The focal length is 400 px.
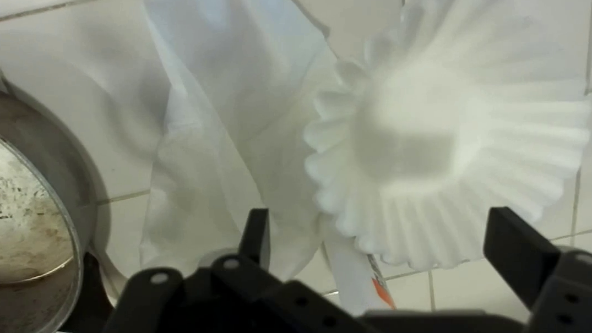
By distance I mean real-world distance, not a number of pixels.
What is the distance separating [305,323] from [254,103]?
174 millimetres

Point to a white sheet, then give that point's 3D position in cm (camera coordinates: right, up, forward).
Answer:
(223,125), at (-4.3, 2.5, 24.2)

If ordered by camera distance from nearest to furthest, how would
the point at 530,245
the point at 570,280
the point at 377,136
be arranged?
the point at 570,280
the point at 530,245
the point at 377,136

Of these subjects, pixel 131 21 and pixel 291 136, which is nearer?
pixel 131 21

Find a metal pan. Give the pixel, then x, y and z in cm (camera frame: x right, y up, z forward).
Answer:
(9,203), at (-17.5, -2.3, 25.0)

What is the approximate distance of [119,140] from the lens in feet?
0.80

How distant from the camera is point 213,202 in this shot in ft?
0.84

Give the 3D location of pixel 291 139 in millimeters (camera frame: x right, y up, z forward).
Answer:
(-3, 17, 251)

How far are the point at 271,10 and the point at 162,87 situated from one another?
0.248 feet

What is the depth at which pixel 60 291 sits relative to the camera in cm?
24.7

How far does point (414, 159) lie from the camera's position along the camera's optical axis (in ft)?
0.77

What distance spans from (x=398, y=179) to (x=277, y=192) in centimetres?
7.7

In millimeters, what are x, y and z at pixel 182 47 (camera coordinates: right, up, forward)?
(-57, 61, 207)

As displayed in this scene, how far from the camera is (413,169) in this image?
0.23 metres

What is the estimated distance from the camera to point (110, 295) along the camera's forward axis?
11.45 inches

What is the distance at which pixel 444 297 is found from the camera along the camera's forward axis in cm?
31.3

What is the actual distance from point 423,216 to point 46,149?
0.668ft

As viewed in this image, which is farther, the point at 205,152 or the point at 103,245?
the point at 103,245

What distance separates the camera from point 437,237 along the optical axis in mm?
219
